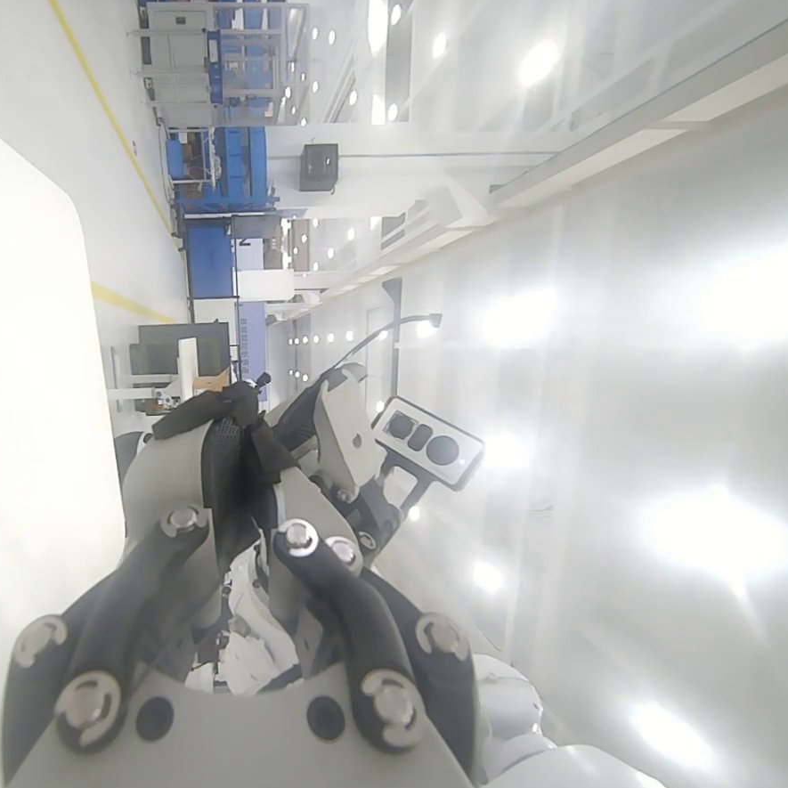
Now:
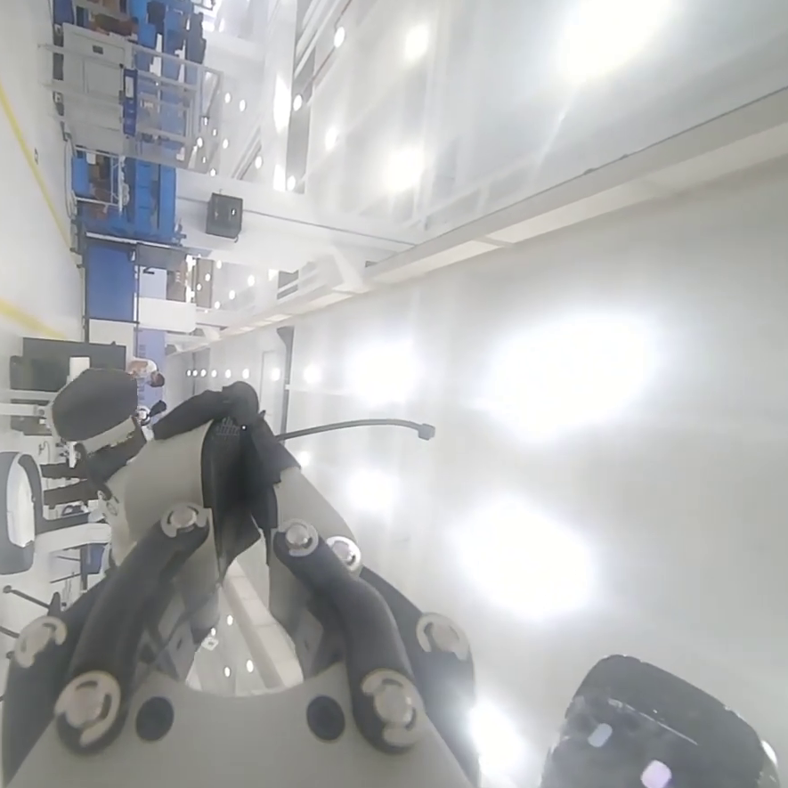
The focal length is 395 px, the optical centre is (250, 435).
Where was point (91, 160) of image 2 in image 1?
[183, 140]
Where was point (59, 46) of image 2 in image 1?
[145, 29]
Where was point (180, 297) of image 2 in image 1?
[277, 265]
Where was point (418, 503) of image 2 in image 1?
[565, 468]
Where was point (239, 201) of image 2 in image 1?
[333, 147]
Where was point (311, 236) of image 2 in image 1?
[418, 170]
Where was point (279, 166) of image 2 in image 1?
[377, 95]
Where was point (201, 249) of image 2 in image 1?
[296, 209]
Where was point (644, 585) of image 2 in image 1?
out of view
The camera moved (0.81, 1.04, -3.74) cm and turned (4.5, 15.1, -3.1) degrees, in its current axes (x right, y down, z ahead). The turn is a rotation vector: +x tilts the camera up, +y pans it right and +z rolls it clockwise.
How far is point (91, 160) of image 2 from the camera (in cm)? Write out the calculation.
Same point in image 1: (183, 140)
Lens distortion: small
Without the rotation = (183, 140) rotated by (-4.5, -15.1, 3.1) degrees = (92, 160)
Parallax in x = 92 - 91 = 1 px, too small to triangulate
Depth by eye ~ 508.0 cm
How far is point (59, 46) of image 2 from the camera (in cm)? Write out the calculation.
Same point in image 1: (145, 29)
Lens distortion: small
Without the rotation = (145, 29) rotated by (-4.5, -15.1, 3.1) degrees = (59, 44)
Parallax in y = 44 - 46 = -2 px, too small to triangulate
Depth by eye ~ 412.2 cm
